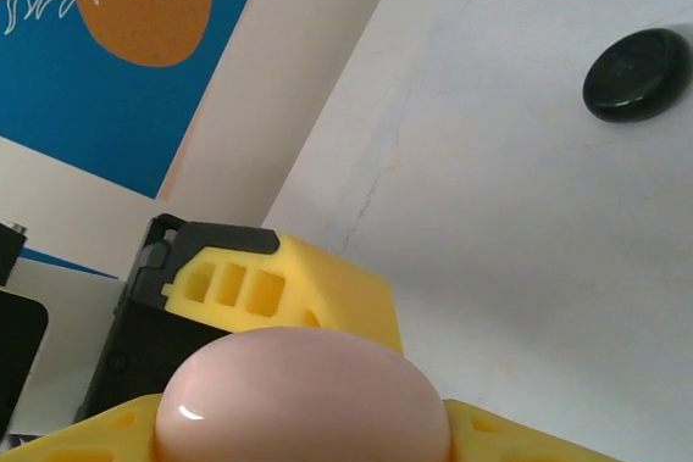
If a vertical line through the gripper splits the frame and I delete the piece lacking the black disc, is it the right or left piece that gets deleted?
Left
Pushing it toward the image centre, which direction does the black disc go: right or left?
Left
